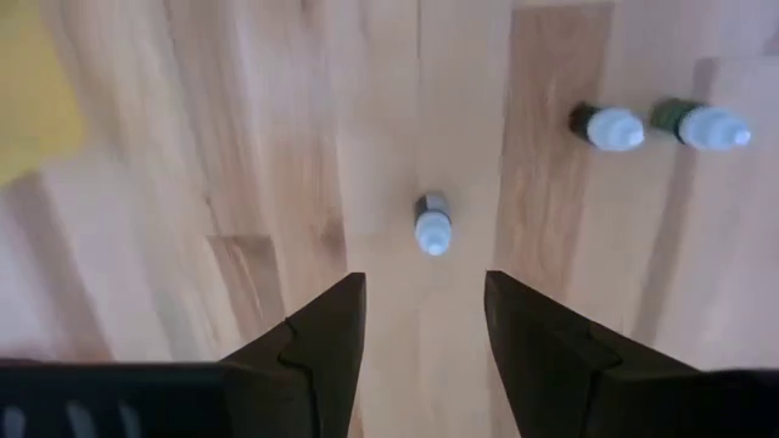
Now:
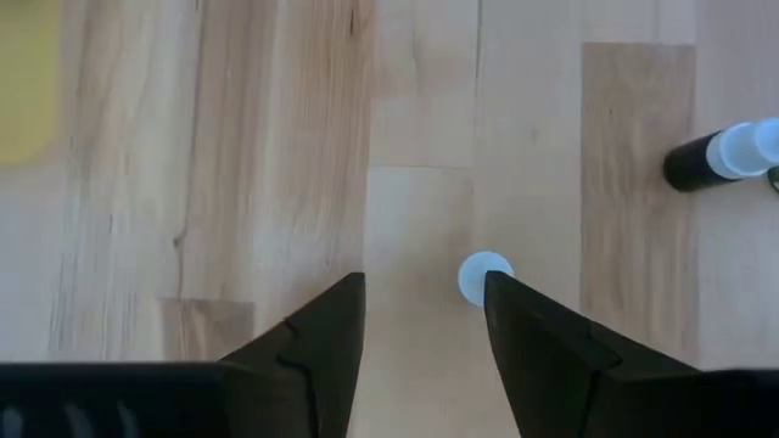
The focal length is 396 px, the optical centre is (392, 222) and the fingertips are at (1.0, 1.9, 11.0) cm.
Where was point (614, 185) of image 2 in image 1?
[529, 132]
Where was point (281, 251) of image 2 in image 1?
[281, 193]
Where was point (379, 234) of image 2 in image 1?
[351, 182]
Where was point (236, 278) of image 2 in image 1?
[254, 216]
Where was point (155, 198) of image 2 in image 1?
[180, 167]
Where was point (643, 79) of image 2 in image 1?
[564, 38]
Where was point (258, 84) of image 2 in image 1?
[232, 62]
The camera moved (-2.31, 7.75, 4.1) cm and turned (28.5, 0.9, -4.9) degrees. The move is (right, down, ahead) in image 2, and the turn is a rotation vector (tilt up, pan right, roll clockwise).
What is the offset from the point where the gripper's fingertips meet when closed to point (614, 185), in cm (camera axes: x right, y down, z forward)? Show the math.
Same point in image 1: (529, 132)
Lens distortion: small
Without the rotation = (529, 132) rotated by (-28.5, -0.9, 4.9) degrees = (523, 345)
Disparity in y = 345 - 185 = 160 px
Pixels from centre = 345 - 222 = 123 px
Depth = (focal length × move down - pixels from centre × move ahead) / disparity = (396 × 7.75 - 123 × 4.1) / 160 = (3069 - 504.3) / 160 = 2564.7 / 160 = 16.0 cm
Right of the camera = (x - centre x) × depth / focal length = (614 - 392) × 16.0 / 396 = 9.0 cm
Down from the camera = (y - centre y) × depth / focal length = (185 - 222) × 16.0 / 396 = -1.5 cm
Offset = (right, down, depth) - fingertips = (9.0, -1.5, 16.0) - (1.0, 1.9, 11.0) = (8.0, -3.4, 5.0) cm
Would closing now pinch that exact spot? no
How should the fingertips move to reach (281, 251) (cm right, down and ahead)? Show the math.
Same point in image 1: (281, 193)
Lens distortion: small
Without the rotation = (281, 193) rotated by (-28.5, -0.9, 4.9) degrees = (258, 390)
Disparity in y = 390 - 251 = 139 px
Pixels from centre = 390 - 222 = 168 px
Depth = (focal length × move down - pixels from centre × move ahead) / disparity = (396 × 7.75 - 168 × 4.1) / 139 = (3069 - 688.8) / 139 = 2380.2 / 139 = 17.1 cm
Right of the camera = (x - centre x) × depth / focal length = (281 - 392) × 17.1 / 396 = -4.8 cm
Down from the camera = (y - centre y) × depth / focal length = (251 - 222) × 17.1 / 396 = 1.3 cm
Offset = (right, down, depth) - fingertips = (-4.8, 1.3, 17.1) - (1.0, 1.9, 11.0) = (-5.8, -0.6, 6.1) cm
Would closing now pinch that exact spot? no
